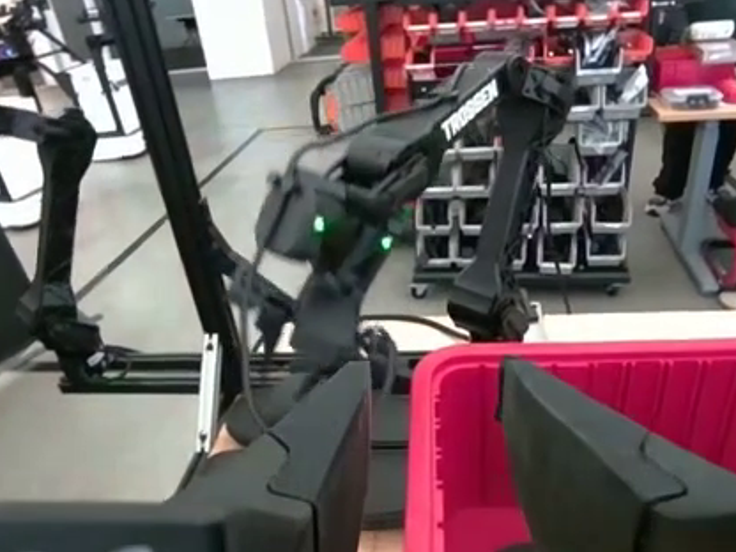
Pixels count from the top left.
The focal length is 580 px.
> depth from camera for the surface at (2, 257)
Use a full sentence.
In this image, the depth of the surface at (2, 257) is roughly 2.49 meters.
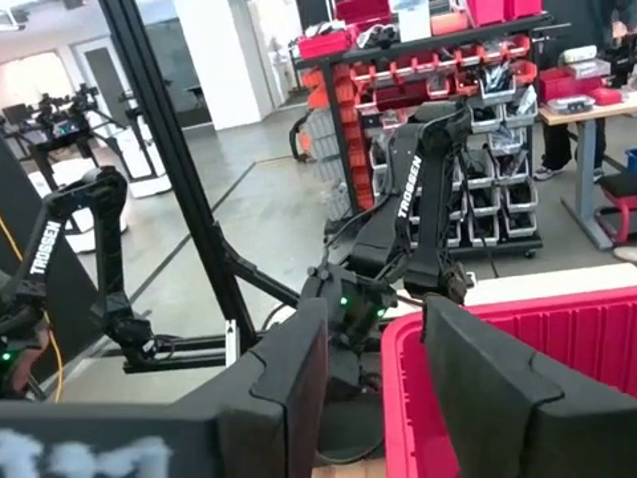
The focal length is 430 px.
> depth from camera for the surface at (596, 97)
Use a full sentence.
In this image, the depth of the surface at (596, 97) is roughly 2.03 meters.
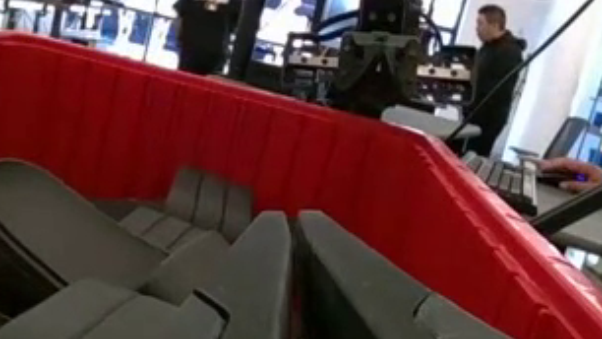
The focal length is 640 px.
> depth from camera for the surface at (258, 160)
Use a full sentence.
In this image, the depth of the surface at (258, 160) is roughly 0.59 meters.
